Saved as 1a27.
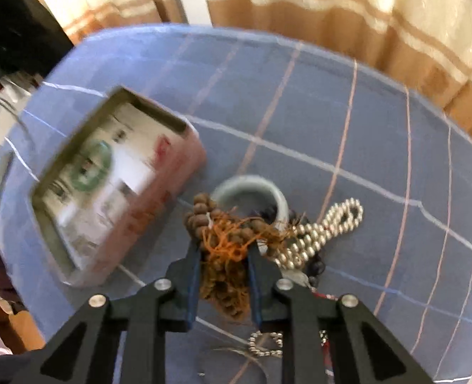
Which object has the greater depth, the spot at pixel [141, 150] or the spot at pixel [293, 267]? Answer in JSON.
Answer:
{"value": "spot at pixel [141, 150]"}
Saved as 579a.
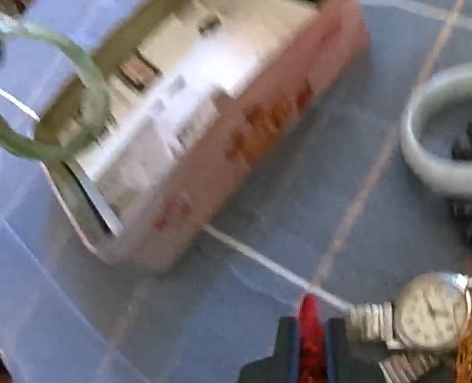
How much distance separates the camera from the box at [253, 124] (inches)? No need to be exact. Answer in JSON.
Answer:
{"value_in": 8}
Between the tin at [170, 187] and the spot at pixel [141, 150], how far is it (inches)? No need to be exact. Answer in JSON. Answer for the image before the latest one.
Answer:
{"value_in": 3}
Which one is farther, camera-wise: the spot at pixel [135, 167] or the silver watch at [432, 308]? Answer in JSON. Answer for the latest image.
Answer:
{"value": "spot at pixel [135, 167]"}
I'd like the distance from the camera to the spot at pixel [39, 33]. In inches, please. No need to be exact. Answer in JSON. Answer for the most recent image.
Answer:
{"value_in": 5}
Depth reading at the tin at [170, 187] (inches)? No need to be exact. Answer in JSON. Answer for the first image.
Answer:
{"value_in": 8}
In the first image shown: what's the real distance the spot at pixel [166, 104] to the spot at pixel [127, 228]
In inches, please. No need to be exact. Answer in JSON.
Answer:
{"value_in": 7}
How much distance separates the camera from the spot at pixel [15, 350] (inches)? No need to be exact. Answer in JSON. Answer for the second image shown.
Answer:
{"value_in": 10}
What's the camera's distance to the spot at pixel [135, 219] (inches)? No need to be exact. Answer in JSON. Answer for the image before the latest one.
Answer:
{"value_in": 7}
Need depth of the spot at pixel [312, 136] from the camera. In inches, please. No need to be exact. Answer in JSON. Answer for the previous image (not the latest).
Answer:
{"value_in": 9}
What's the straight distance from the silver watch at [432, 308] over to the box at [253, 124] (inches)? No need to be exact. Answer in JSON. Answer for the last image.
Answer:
{"value_in": 5}
